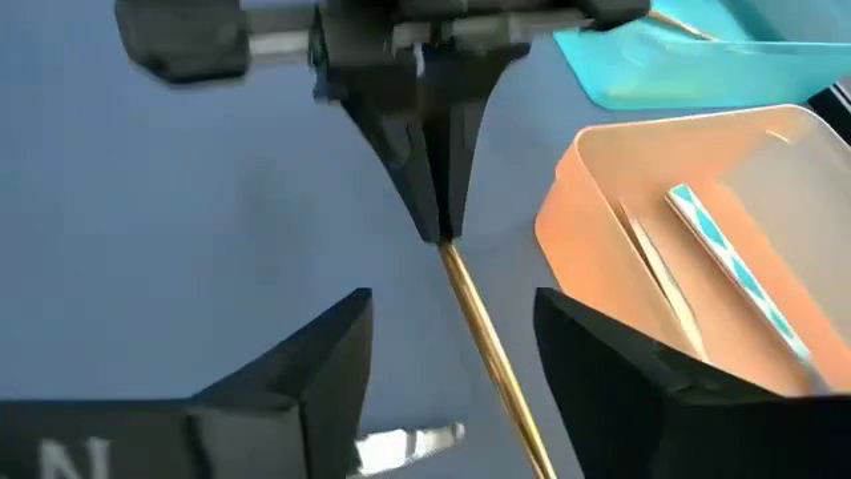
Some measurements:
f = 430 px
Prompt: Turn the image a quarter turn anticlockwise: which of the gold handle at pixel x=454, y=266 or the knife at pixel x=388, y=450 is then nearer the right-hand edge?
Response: the knife

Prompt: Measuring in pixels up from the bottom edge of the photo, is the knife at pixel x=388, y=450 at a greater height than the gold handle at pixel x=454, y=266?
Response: no

